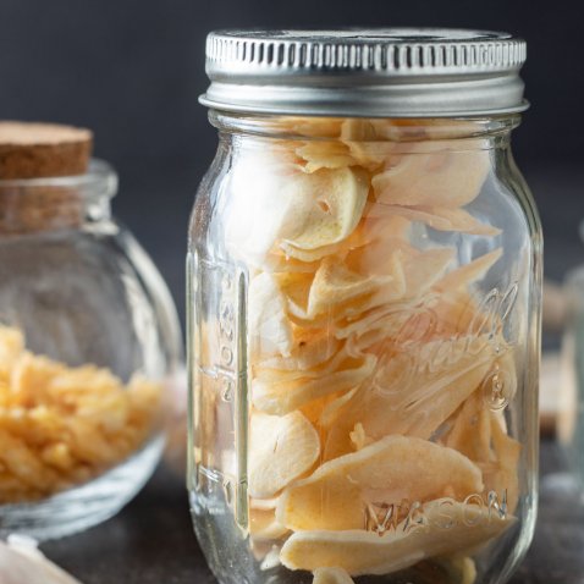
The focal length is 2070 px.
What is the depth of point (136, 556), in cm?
36.4
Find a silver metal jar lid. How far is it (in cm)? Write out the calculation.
Location: (365, 72)
Edge pixels: (207, 72), (517, 72)
Apparent size = 517 - 207 = 310 px
Actual size: about 4.5 cm
Depth = focal length * actual size / apparent size = 2070 * 4.5 / 310 = 30.0 cm
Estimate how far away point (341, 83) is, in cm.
30.1
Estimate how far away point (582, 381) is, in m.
0.395
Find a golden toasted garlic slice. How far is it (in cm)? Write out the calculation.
Location: (397, 543)
Edge pixels: (280, 560), (512, 521)
Apparent size = sqrt((512 - 280)^2 + (560 - 521)^2) = 235 px
Actual size: about 3.6 cm
Depth = focal length * actual size / apparent size = 2070 * 3.6 / 235 = 31.7 cm
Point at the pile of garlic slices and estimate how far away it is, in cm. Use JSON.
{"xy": [368, 353], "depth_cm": 31.0}
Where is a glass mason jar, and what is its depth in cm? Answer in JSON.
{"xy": [363, 329], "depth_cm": 30.9}
